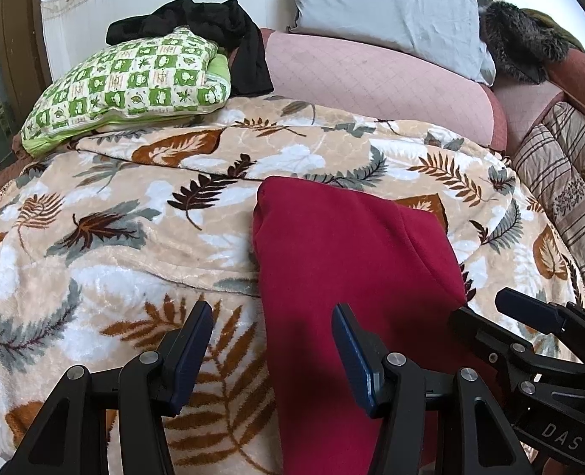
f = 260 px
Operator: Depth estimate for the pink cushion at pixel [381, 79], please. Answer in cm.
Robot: Roughly 50 cm
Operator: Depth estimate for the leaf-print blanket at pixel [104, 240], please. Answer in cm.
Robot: Roughly 26 cm
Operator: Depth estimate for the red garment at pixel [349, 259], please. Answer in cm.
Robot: Roughly 20 cm
